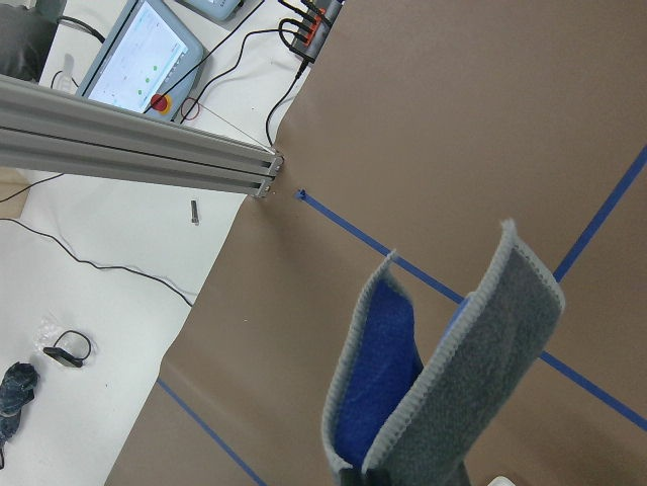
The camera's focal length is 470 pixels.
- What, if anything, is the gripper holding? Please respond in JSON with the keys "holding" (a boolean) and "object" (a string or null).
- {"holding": true, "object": "folded grey and blue cloth"}
- How far from the camera would you say the spot at pixel x=315, y=46 is? Roughly is fine. Spell it out.
- Seven hundred eight millimetres
- Is the camera more than 2000 millimetres away from the spot at pixel x=52, y=295? Write 1 for yes and 0 for no.
- 0
- Out of the aluminium frame post located at x=143, y=152 and the spot at pixel x=395, y=269, which one is the farther away?
- The spot at pixel x=395, y=269
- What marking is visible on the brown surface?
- The brown surface is marked with straight lines of blue tape.
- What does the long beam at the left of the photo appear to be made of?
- The beam appears to be made of silver-grey metal, such as aluminium.
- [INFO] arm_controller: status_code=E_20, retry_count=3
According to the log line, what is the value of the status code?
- E_20
- The spot at pixel x=621, y=393 or the spot at pixel x=21, y=267: which one is nearer the camera?
- The spot at pixel x=621, y=393
